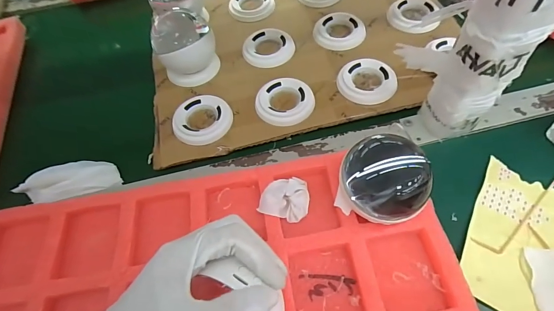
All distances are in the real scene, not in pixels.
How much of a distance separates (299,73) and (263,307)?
301mm

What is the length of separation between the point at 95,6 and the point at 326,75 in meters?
0.475

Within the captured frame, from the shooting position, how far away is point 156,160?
36.5 centimetres

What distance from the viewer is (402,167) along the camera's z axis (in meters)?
0.262

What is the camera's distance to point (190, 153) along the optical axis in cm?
36.6

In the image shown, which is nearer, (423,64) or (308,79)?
(423,64)

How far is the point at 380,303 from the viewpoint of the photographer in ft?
0.831

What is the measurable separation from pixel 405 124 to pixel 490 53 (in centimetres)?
12.8

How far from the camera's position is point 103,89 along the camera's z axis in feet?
1.970

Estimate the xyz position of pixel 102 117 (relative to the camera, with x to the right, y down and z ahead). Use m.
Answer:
(-0.326, -0.070, 0.594)

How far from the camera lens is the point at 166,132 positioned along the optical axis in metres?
0.388

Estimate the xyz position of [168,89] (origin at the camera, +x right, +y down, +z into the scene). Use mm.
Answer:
(-143, -87, 420)

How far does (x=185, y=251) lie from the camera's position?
8.19 inches

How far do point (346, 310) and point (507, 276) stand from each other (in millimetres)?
149

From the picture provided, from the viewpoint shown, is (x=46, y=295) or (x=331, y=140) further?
(x=331, y=140)

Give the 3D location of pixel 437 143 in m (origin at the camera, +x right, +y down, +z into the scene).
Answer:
(0.180, -0.013, 0.358)

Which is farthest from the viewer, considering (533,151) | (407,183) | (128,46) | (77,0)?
(128,46)

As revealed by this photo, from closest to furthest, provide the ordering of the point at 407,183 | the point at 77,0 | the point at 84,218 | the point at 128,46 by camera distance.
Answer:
the point at 407,183 < the point at 84,218 < the point at 77,0 < the point at 128,46

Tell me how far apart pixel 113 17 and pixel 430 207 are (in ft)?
2.129

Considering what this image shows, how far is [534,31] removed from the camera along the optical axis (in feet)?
0.785

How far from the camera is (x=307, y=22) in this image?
0.475 metres

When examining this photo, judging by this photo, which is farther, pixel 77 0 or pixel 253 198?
pixel 77 0

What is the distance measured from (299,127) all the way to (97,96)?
0.417m
